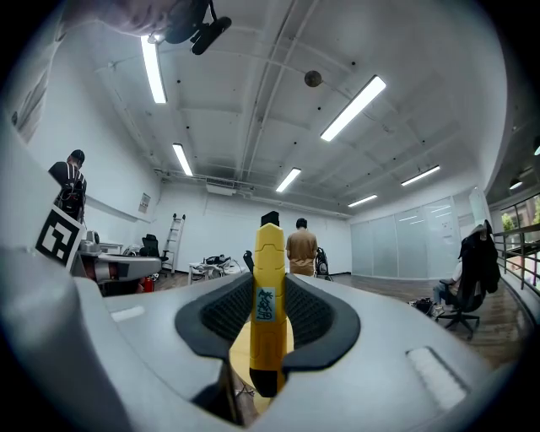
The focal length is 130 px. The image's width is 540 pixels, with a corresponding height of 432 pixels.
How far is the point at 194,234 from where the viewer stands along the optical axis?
3381 millimetres

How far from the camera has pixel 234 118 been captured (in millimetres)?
1860

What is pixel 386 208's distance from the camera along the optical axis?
10.403ft

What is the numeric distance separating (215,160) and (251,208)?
70.29 inches

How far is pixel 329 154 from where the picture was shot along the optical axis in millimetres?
2491

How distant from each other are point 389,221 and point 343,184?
1821 mm

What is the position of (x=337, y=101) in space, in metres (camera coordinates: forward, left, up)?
(1.421, -0.987, 1.688)

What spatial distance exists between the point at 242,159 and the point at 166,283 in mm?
3360

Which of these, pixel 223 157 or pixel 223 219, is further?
pixel 223 219

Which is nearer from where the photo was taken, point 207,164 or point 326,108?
point 326,108

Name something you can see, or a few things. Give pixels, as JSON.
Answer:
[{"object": "knife", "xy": [267, 304]}]

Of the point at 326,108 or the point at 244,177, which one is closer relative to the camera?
the point at 326,108

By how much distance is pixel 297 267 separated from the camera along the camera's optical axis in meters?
1.462

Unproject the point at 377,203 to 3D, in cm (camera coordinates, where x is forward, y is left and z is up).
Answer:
(347.8, -348.4, 33.5)

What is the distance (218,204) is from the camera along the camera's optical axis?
3801mm

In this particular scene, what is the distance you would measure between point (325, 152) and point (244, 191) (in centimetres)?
232.7

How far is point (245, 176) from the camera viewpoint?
3427 mm

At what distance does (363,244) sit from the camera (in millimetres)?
3829
